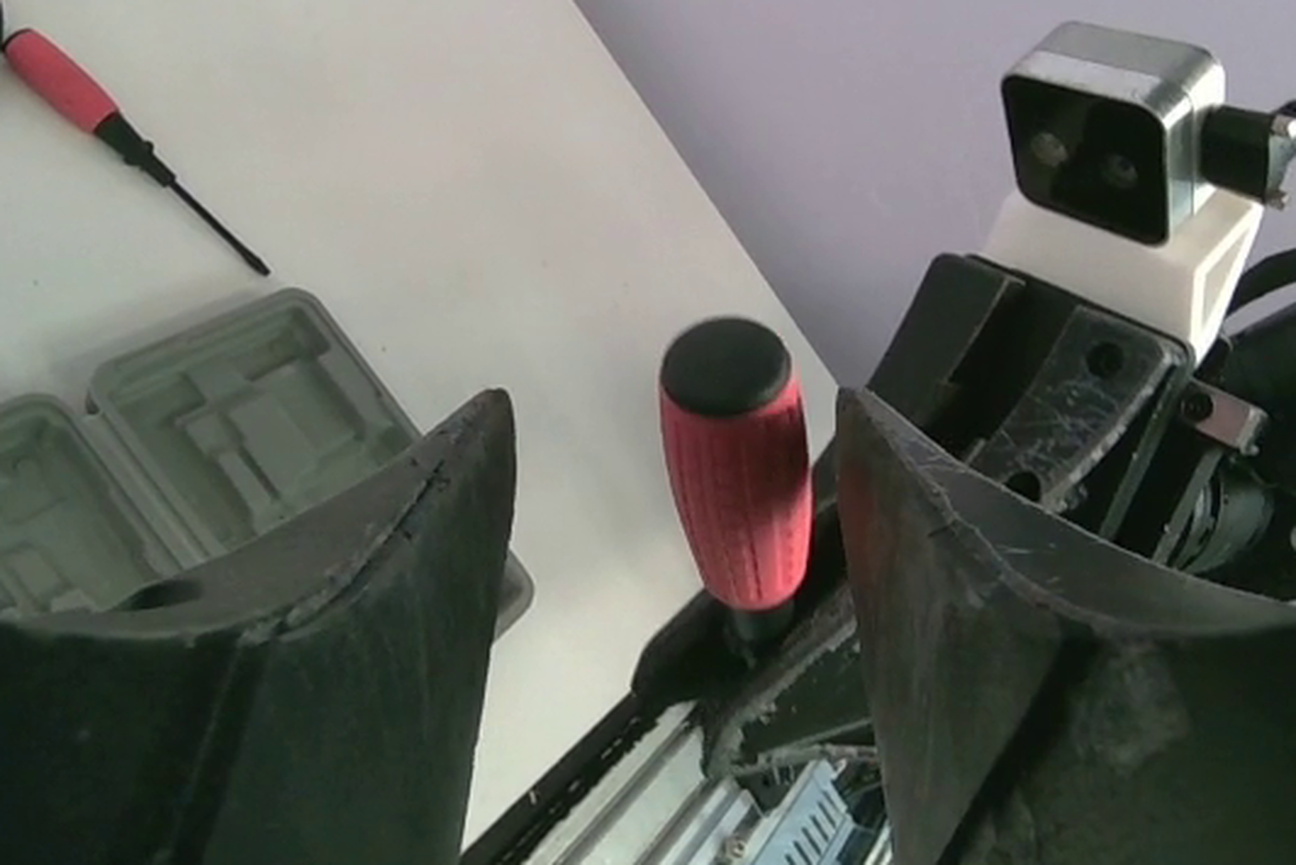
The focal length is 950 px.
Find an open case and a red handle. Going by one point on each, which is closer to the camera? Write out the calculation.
Open case: at (193, 420), depth ≈ 42.3 cm
Red handle: at (736, 464), depth ≈ 13.6 cm
Comparison: 13.6 < 42.3
Answer: red handle
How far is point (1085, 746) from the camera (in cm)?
5.9
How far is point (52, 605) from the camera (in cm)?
34.8
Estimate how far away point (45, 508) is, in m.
0.370
